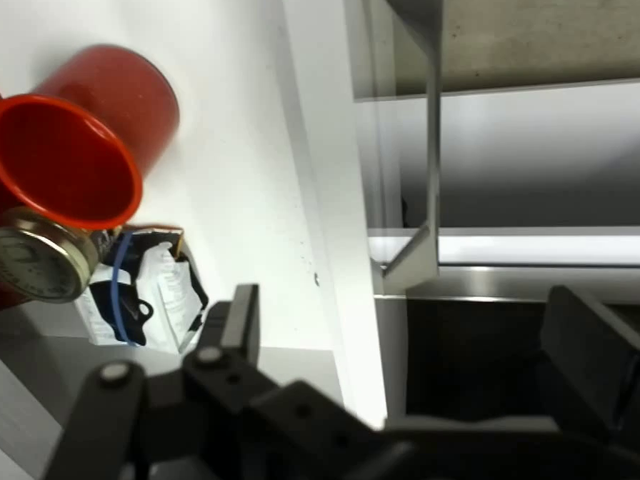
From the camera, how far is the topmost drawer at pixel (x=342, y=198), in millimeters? roughly 193 millimeters
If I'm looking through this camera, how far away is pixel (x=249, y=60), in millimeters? roughly 311 millimeters
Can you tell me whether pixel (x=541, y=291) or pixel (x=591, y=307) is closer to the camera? pixel (x=591, y=307)
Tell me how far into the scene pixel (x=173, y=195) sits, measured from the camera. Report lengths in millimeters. roughly 397 millimeters
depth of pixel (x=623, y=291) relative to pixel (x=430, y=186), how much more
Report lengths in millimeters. roughly 414 millimeters
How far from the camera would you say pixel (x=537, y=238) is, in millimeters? roughly 667 millimeters
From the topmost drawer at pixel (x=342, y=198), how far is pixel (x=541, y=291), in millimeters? roughly 543 millimeters
